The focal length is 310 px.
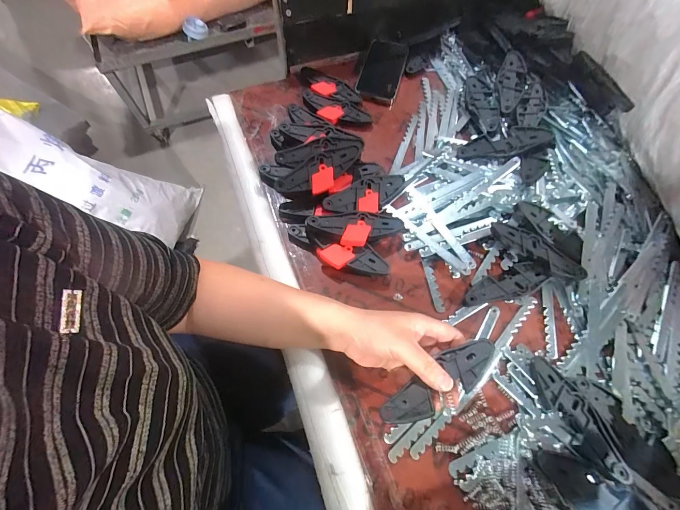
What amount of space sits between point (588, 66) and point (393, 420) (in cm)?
58.7

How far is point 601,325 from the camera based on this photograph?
383mm

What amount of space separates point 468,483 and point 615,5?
27.36 inches

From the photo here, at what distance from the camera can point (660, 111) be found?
0.427m

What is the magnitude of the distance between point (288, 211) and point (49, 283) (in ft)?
0.904

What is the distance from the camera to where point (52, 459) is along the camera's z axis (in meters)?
0.175

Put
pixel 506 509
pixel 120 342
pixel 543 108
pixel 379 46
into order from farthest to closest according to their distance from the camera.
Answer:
pixel 379 46
pixel 543 108
pixel 506 509
pixel 120 342

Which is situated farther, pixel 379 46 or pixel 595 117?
pixel 379 46

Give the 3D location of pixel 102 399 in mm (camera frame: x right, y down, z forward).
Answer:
(-160, 97, 208)

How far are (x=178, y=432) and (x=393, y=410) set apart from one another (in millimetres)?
182

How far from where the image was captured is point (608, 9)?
478 mm

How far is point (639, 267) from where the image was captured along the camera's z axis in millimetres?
414

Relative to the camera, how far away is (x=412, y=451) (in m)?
0.334

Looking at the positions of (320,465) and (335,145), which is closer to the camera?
(320,465)

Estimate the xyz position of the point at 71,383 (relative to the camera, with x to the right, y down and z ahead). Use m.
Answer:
(-0.169, 0.081, 0.195)

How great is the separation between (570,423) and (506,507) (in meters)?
0.110

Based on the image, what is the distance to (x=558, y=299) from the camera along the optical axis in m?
0.411

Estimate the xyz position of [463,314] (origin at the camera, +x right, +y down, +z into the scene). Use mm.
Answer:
(159, 76, 396)

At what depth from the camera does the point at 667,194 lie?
419 mm

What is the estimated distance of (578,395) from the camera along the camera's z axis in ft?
1.112

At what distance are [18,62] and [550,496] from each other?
7.580ft

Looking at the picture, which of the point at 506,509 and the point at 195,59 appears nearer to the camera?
the point at 506,509

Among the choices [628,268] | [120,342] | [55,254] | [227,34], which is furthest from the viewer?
[227,34]
